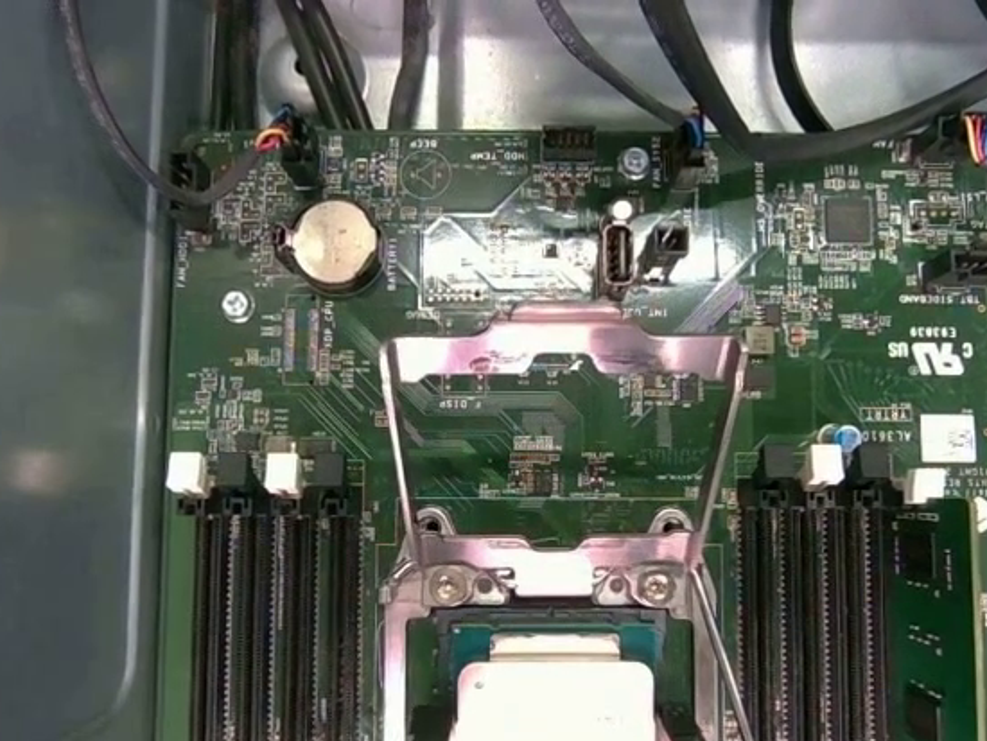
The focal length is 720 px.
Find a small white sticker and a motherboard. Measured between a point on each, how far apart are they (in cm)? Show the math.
Small white sticker: at (946, 435), depth ~ 16.7 cm
Motherboard: at (899, 539), depth ~ 15.5 cm
Gap across the image ~ 2.9 cm
Depth gap = 16.7 - 15.5 = 1.2 cm
Distance = sqrt(gap across the image**2 + depth gap**2) = sqrt(2.9**2 + 1.2**2) = 3.1 cm
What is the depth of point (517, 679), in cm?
15.2
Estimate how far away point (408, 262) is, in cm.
17.0
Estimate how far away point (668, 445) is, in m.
0.167
